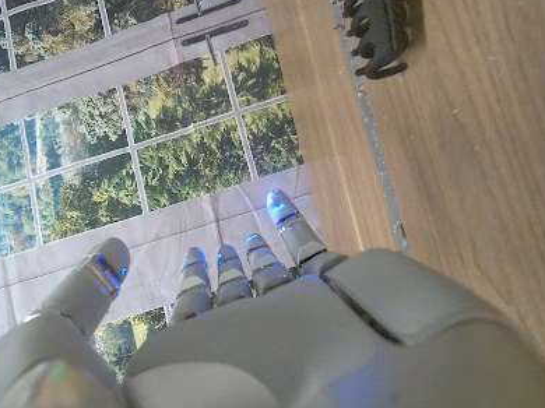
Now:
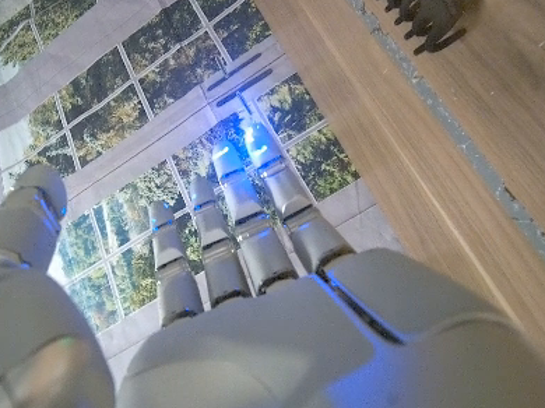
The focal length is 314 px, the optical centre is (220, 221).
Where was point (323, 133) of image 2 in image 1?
[281, 108]
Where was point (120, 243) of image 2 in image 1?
[50, 167]
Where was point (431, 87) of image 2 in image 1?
[370, 107]
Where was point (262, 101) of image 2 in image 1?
[230, 54]
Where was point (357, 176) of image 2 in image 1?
[300, 162]
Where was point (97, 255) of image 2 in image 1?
[21, 172]
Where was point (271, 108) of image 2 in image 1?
[238, 65]
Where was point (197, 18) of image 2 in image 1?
out of view
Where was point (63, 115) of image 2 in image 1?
out of view
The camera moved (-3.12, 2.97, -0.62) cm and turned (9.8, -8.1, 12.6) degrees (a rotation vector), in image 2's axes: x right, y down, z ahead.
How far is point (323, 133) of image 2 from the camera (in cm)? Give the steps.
Same point in image 1: (281, 108)
Lens distortion: small, but non-square pixels can throw off triangulation
Depth: about 54.7 cm
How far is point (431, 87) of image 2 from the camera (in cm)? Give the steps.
Same point in image 1: (370, 107)
Lens distortion: small, but non-square pixels can throw off triangulation
Depth: about 25.4 cm
